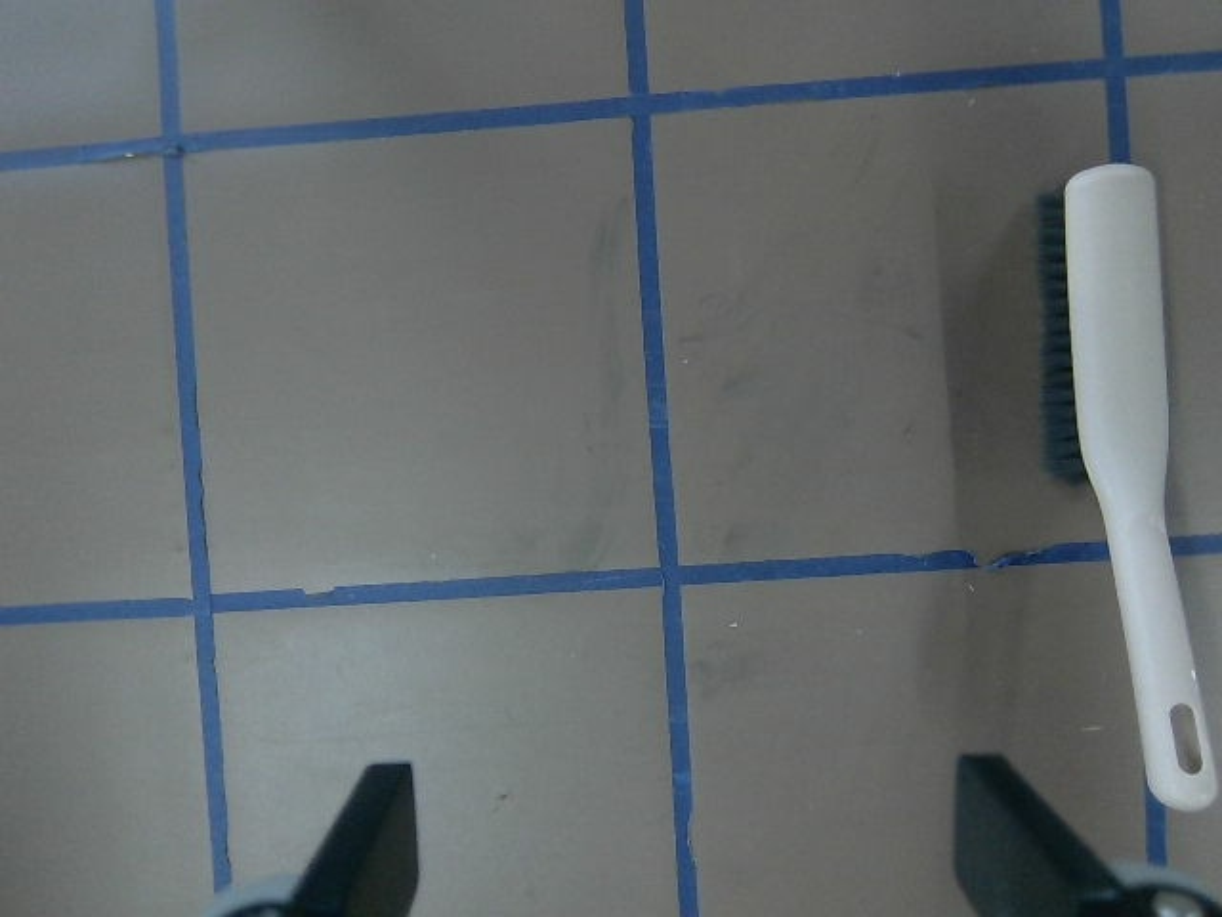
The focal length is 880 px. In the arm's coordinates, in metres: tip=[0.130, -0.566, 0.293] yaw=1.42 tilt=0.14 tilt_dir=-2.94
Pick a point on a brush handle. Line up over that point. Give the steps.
Brush handle: pixel (1110, 199)
Spot straight below the gripper: (669, 592)
Gap right in the picture ≈ 0.198 m
Gap up in the picture ≈ 0.177 m
Picture right, in the arm's axes = (cos(yaw), sin(yaw)) = (cos(1.42), sin(1.42)) = (0.150, 0.989)
Picture up, in the arm's axes = (-sin(yaw), cos(yaw)) = (-0.989, 0.150)
Move = gap right × picture right + gap up × picture up = 0.198 × (0.150, 0.989) + 0.177 × (-0.989, 0.150) = (-0.145, 0.222) m
New position = tip + move = (0.130, -0.566) + (-0.145, 0.222) = (-0.015, -0.344) m
Length of the move = √((-0.145)² + 0.222²) = 0.265 m
Lined up before the move (within 0.02 m)? 0.265 ≥ 0.02, so no
